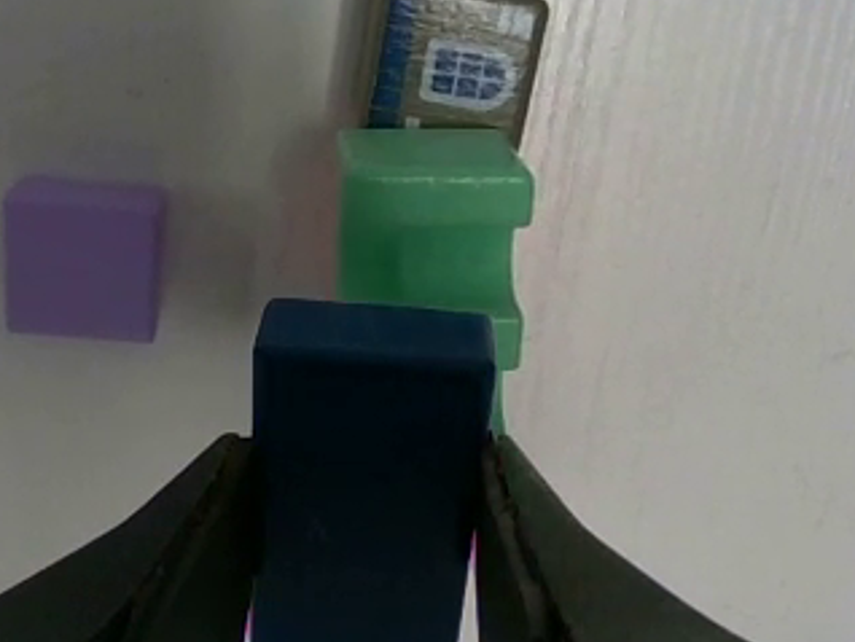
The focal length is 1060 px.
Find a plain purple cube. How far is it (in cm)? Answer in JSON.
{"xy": [84, 240], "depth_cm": 20.8}
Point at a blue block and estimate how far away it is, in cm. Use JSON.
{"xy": [372, 390], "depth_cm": 13.1}
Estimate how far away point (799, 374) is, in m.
0.250
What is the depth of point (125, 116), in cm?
21.1
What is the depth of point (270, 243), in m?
0.225
